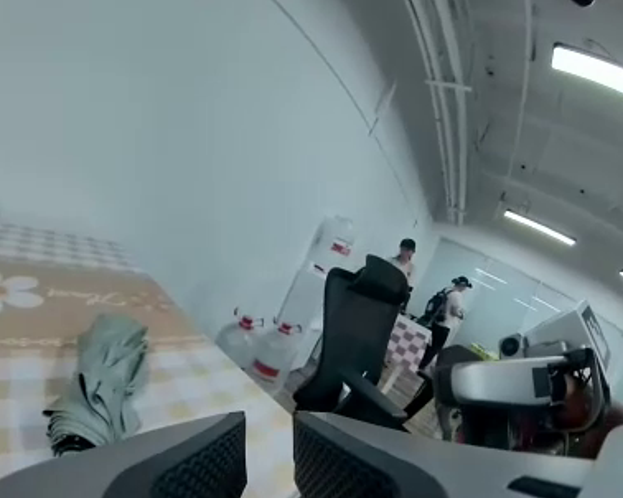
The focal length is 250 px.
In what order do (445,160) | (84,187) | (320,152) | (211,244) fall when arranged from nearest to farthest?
(84,187) < (211,244) < (320,152) < (445,160)

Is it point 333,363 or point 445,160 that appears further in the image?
point 445,160

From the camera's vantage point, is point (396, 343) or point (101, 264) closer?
point (101, 264)

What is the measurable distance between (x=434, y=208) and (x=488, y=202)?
1126 millimetres

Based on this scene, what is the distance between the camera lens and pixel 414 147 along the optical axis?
110.35 inches

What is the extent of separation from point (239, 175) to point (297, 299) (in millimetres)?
980

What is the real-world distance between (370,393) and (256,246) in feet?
3.31

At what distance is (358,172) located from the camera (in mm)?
2032

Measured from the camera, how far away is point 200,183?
1009mm

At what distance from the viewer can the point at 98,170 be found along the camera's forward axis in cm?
65.8

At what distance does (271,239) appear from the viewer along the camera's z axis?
1482 mm

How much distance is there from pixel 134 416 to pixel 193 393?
3.95 inches

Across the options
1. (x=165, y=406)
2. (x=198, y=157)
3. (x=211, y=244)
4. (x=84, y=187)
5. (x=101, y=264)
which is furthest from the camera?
(x=211, y=244)

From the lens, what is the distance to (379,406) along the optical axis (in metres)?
0.57

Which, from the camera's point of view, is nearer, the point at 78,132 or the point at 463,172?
the point at 78,132

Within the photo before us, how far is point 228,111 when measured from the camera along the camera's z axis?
1.00 metres

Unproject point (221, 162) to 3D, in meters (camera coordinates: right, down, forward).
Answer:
(-0.391, -0.399, 1.061)

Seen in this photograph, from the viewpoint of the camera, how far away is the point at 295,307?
1.77 meters

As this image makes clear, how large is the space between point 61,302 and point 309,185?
144.9cm

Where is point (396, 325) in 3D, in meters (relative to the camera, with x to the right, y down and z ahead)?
(0.703, 0.606, 1.947)

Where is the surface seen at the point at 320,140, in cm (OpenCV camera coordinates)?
(6.7, -67.9, 154.6)

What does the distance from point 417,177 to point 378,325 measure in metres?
2.69

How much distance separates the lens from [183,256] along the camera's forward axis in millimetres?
1048
